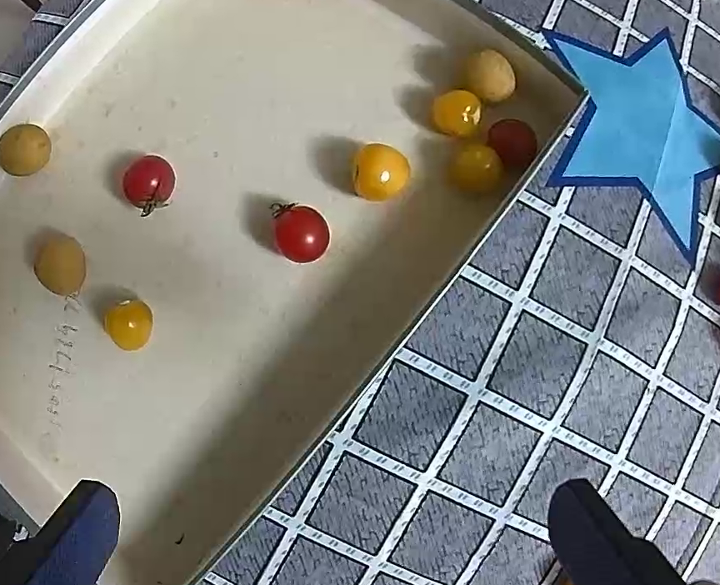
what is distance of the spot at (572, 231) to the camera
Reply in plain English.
Around 0.216 meters.

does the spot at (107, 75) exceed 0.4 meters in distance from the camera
no

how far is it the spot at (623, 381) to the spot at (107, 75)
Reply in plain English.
I'd say 0.287 meters.

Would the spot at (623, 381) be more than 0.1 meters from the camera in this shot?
yes

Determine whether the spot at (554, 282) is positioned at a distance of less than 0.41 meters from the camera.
yes

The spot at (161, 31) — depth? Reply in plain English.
0.224 meters, roughly.

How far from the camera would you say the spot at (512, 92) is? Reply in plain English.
I'd say 0.206 meters.

